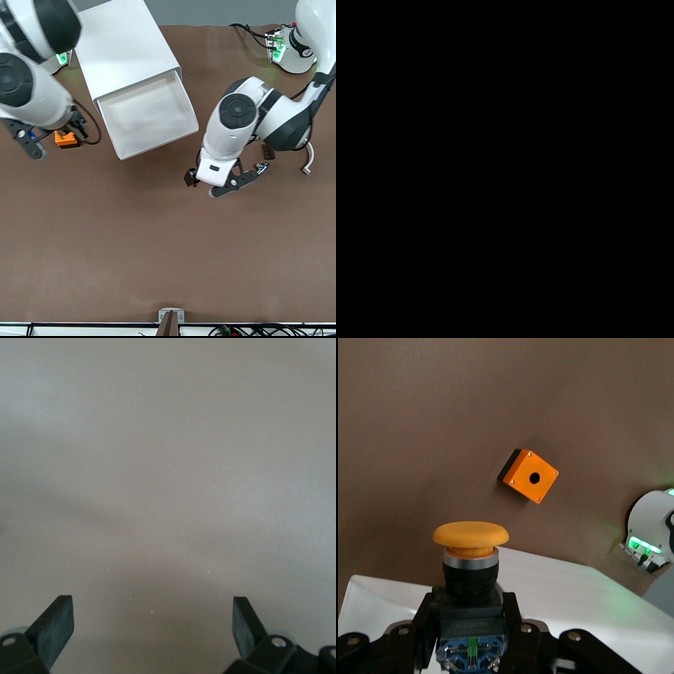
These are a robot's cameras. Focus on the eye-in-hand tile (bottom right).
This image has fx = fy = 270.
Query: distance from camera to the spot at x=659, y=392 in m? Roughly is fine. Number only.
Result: 0.62
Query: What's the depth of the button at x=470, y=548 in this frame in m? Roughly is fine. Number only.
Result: 0.14
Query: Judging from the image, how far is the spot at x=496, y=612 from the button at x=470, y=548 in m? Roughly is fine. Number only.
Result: 0.03
